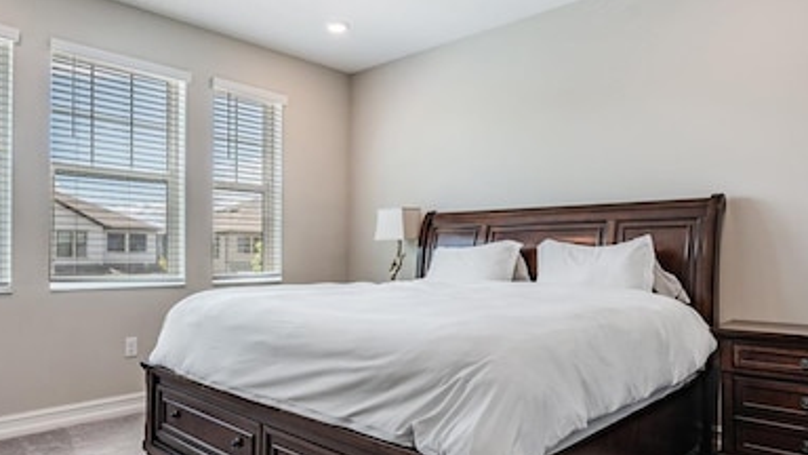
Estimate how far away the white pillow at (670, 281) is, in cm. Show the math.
Opposite edges: (653, 274), (691, 303)
Actual size ≈ 25.3 cm
Apparent size = √((691 - 653)² + (303 - 274)²) = 48 px
Focal length ≈ 590 px
Distance = focal length × actual size / apparent size = 590 × 25.3 / 48 = 311.0 cm
